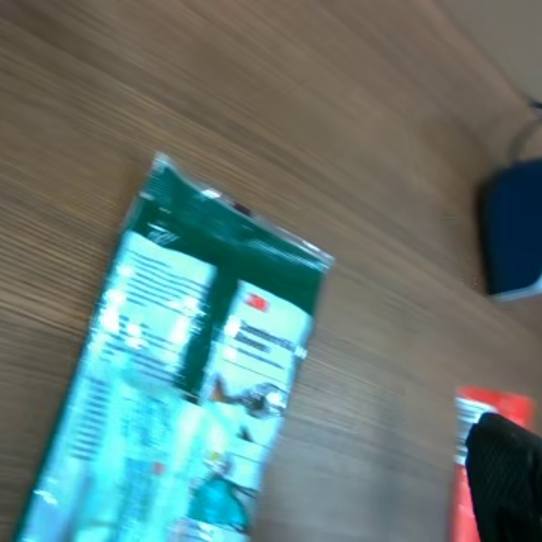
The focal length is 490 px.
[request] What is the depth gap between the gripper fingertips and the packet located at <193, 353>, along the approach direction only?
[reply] Approximately 14.8 cm
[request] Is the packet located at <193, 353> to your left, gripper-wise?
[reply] Yes
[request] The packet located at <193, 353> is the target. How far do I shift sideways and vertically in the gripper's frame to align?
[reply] 1.0 cm to the left, 8.3 cm down
